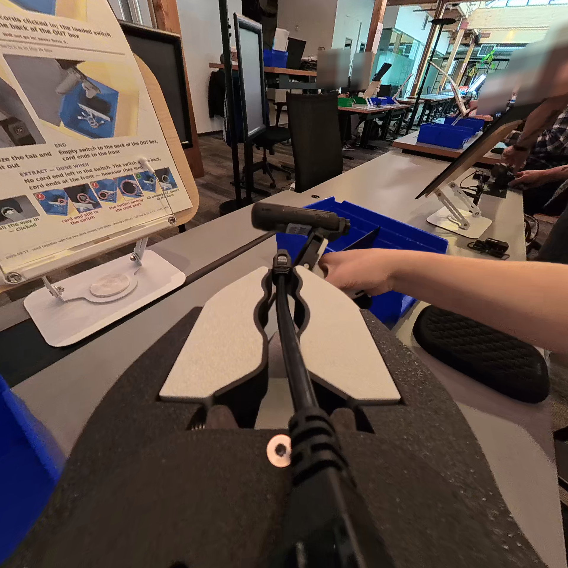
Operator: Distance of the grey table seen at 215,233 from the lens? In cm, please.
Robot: approximately 62.6 centimetres
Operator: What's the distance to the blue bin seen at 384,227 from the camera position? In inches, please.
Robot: approximately 21.1 inches
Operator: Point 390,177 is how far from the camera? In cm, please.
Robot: approximately 120.3 centimetres
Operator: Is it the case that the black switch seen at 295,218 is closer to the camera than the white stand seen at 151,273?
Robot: yes
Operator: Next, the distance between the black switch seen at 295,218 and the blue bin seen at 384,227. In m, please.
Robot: approximately 0.321 metres
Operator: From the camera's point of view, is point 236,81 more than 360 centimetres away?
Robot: no
